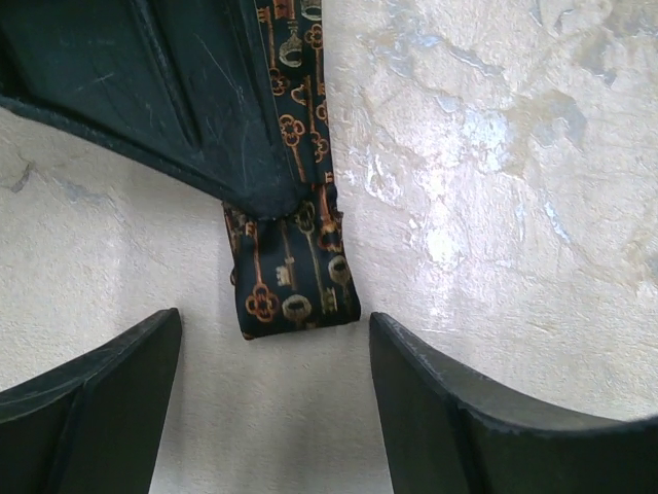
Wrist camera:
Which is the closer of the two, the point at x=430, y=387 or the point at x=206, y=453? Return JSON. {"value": "point at x=430, y=387"}
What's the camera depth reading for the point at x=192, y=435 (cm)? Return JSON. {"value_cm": 14.6}
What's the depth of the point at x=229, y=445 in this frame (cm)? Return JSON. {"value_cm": 14.6}
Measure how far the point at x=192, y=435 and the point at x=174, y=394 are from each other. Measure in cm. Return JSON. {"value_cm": 1.5}
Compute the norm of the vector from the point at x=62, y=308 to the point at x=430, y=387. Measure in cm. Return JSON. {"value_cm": 12.7}
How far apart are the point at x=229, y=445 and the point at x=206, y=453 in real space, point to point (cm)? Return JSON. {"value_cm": 0.8}
